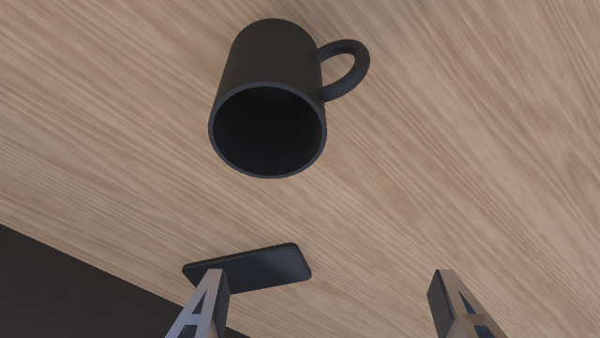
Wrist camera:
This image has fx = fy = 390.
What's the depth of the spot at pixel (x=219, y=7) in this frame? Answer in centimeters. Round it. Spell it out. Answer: Twenty-nine centimetres
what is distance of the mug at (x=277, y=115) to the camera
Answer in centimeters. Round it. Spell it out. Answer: Thirty-two centimetres
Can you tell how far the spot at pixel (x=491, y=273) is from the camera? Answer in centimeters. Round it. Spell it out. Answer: Fifty-one centimetres
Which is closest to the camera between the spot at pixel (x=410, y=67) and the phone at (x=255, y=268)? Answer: The spot at pixel (x=410, y=67)
